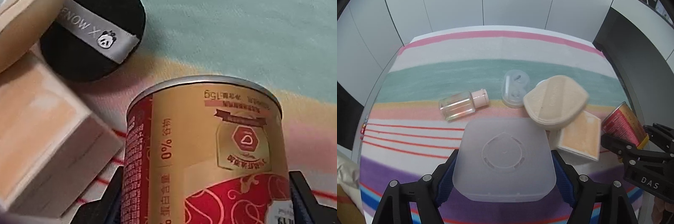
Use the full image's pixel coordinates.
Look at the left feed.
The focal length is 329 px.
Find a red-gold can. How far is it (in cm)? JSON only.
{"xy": [210, 187], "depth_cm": 8.1}
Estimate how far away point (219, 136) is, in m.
0.09
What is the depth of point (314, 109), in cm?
15.8
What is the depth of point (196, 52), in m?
0.17
